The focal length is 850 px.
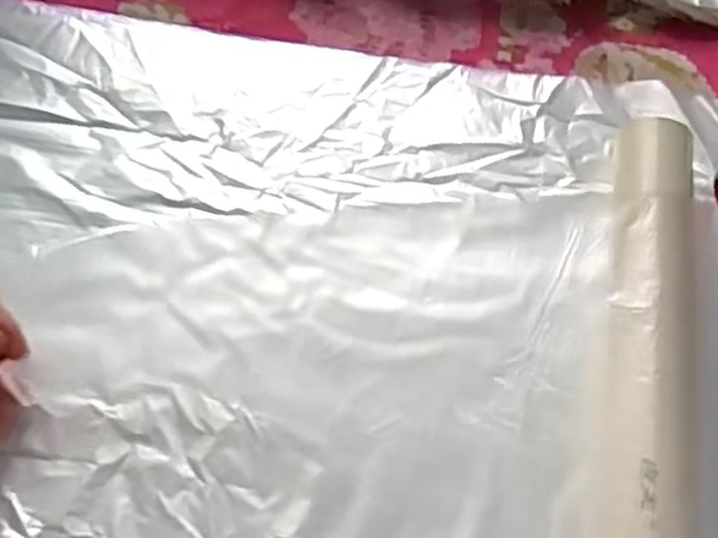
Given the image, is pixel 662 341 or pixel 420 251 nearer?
pixel 662 341

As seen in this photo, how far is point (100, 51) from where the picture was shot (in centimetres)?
46.5

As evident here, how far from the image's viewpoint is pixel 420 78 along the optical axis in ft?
1.50

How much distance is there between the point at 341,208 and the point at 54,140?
0.15 metres

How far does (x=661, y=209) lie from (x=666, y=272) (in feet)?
0.11

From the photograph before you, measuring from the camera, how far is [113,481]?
1.233 ft

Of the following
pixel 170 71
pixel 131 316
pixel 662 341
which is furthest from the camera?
pixel 170 71

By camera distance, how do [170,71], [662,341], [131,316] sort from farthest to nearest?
[170,71] > [131,316] > [662,341]

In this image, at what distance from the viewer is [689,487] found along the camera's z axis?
13.39 inches

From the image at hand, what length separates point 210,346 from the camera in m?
0.40

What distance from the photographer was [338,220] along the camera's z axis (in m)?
0.42

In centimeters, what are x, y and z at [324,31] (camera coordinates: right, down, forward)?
(-1.8, -13.5, 47.1)

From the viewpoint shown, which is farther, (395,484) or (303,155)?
(303,155)

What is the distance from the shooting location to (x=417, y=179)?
430 mm

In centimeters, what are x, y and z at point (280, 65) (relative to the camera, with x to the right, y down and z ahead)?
(-4.1, -11.2, 46.1)

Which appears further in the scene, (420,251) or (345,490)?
(420,251)

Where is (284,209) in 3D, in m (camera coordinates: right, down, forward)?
(-0.035, -0.031, 0.423)

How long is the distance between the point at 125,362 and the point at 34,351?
3.7 centimetres

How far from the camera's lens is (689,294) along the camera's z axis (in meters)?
0.37

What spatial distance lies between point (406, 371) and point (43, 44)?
26.5cm

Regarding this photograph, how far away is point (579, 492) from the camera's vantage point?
35.9 cm

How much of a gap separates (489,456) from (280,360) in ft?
0.33

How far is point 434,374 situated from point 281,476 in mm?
77
